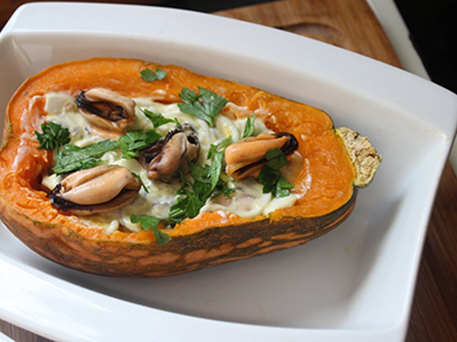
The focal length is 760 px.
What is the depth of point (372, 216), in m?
0.448
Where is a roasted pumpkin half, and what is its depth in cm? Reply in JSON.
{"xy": [167, 167], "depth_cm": 39.7}
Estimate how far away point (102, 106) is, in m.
0.424
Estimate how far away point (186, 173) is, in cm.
41.0
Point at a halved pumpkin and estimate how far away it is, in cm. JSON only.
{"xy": [200, 231], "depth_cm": 38.6}
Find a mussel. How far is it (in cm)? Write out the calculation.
Location: (95, 190)
Edges: (49, 197), (140, 182)
Size in the image = √((140 − 49)² + (197 − 182)²) = 92 px
Physical size ≈ 4.8 cm
Depth = focal length × physical size / size in the image = 760 × 4.8 / 92 = 39.7 cm
